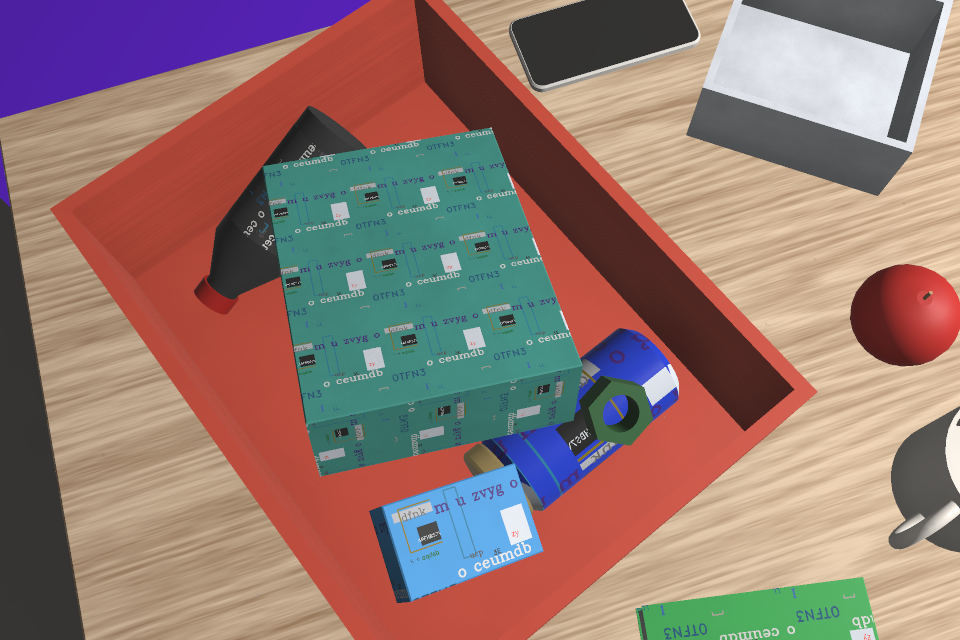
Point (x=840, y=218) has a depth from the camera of 74 cm.
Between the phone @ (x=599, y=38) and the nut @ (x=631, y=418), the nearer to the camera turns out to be the nut.
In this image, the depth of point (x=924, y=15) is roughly 74 cm.
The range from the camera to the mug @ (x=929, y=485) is 61 cm.
